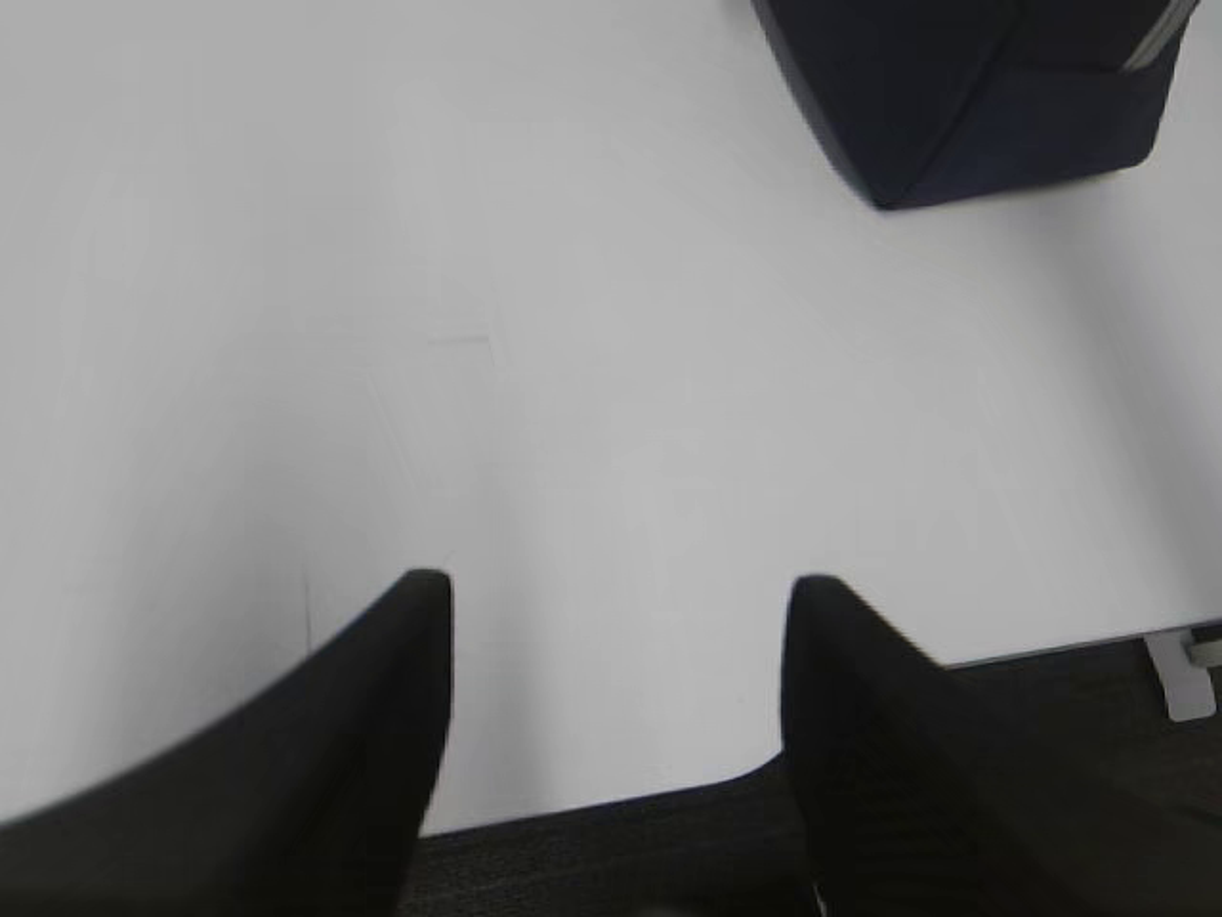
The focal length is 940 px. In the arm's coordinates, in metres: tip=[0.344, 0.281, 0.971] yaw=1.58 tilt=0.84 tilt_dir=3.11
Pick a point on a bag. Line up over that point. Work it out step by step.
Bag: pixel (951, 100)
Going straight down, the gripper lands at: (566, 882)
Gap right in the picture ≈ 0.146 m
Gap up in the picture ≈ 0.278 m
Picture right, in the arm's axes = (cos(yaw), sin(yaw)) = (cos(1.58), sin(1.58)) = (-0.009, 1.000)
Picture up, in the arm's axes = (-sin(yaw), cos(yaw)) = (-1.000, -0.009)
Move = gap right × picture right + gap up × picture up = 0.146 × (-0.009, 1.000) + 0.278 × (-1.000, -0.009) = (-0.279, 0.143) m
Target = tip + move = (0.344, 0.281) + (-0.279, 0.143) = (0.065, 0.424) m
Length of the move = √((-0.279)² + 0.143²) = 0.314 m
Lined up before moving (within 0.02 m)? 0.314 ≥ 0.02, so no
